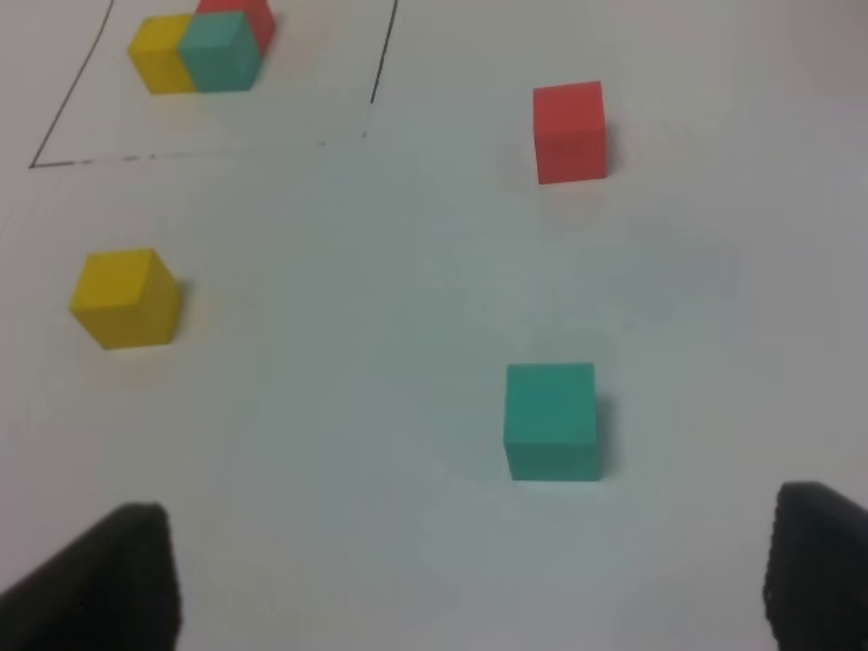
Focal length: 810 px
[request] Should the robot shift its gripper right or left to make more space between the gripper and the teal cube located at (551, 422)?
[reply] left
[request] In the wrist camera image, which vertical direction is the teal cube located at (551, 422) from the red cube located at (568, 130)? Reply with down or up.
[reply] down
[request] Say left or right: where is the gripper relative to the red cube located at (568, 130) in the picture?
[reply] left
